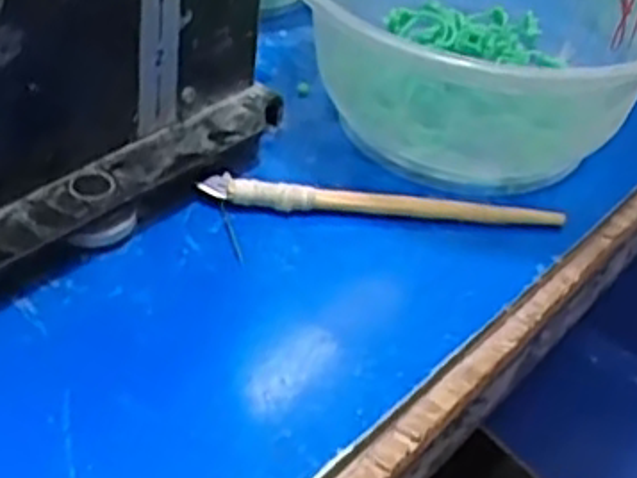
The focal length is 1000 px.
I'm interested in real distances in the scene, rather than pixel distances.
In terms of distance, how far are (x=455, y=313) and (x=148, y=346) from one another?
0.283 feet

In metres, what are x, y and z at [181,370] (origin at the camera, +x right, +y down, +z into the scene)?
(-0.035, 0.034, 0.260)

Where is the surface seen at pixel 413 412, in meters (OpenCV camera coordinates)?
(0.024, 0.045, 0.261)

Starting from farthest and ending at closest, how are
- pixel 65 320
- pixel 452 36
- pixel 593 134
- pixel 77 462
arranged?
pixel 452 36, pixel 593 134, pixel 65 320, pixel 77 462

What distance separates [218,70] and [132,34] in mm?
42

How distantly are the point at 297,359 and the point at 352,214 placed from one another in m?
0.061

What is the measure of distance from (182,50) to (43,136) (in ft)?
0.168

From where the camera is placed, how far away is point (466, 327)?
0.280m

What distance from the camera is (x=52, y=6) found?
247 millimetres

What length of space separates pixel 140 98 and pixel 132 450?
0.108m

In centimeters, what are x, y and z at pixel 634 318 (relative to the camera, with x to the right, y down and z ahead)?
(14.2, 3.6, 45.1)

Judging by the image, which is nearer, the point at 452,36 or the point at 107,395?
the point at 107,395

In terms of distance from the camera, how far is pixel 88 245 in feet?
0.937

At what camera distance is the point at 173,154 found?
300 millimetres

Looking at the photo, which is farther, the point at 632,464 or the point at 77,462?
the point at 632,464

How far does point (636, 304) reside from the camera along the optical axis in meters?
0.447

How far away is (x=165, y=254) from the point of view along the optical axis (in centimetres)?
29.1

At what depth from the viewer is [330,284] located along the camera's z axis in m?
0.288

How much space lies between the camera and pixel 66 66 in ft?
0.865

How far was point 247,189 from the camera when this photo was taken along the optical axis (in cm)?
30.5

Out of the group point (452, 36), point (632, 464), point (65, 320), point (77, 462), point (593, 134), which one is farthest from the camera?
point (632, 464)

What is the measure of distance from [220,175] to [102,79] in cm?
5.1

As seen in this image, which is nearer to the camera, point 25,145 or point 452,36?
point 25,145
